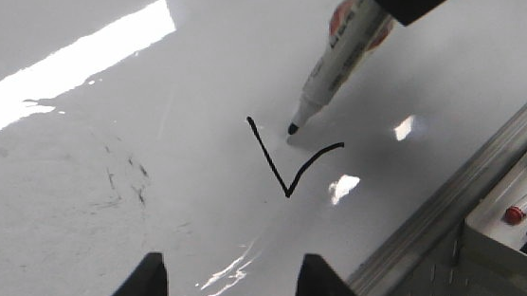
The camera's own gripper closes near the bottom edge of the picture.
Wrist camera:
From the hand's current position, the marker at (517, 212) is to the right.
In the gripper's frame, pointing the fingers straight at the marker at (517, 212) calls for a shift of 28 cm to the right and 14 cm down.
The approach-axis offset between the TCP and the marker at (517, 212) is 30 cm.
